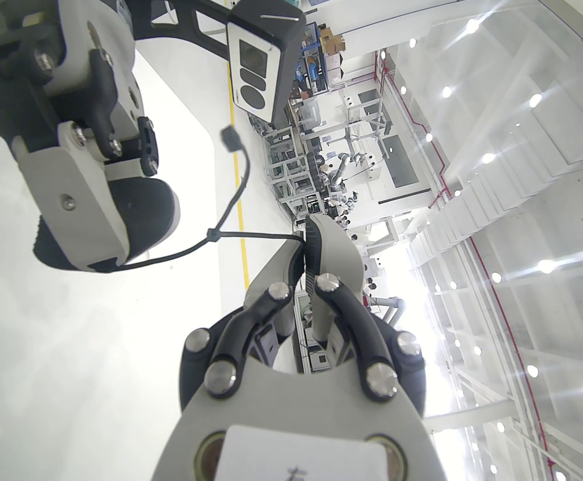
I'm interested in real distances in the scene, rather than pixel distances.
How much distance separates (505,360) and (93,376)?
6.756m

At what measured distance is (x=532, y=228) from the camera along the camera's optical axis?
12.195ft

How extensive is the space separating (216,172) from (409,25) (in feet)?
18.593

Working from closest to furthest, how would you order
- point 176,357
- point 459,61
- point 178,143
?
1. point 176,357
2. point 178,143
3. point 459,61

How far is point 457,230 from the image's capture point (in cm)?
491.4

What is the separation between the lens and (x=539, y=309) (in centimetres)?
379.0

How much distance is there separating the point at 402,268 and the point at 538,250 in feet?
10.338

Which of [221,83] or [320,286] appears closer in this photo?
[320,286]

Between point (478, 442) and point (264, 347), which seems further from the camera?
point (478, 442)

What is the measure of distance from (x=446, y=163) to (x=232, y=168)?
204.35 inches

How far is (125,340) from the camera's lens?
1.084ft

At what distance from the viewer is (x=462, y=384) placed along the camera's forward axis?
223.87 inches

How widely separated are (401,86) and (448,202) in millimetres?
3662

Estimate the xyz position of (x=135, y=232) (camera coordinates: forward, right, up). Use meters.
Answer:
(0.092, -0.072, -0.001)

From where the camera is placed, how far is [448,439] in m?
4.965

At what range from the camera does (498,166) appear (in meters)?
3.683

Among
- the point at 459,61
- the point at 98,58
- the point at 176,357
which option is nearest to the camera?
the point at 98,58

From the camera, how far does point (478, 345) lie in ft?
17.290

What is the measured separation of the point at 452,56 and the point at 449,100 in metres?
0.907

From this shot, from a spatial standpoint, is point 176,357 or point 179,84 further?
point 179,84

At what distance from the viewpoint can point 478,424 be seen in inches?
179.37

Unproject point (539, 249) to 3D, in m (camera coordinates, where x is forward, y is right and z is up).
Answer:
(3.623, 4.152, -0.336)

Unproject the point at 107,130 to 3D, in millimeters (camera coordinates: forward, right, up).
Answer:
(82, -78, 40)
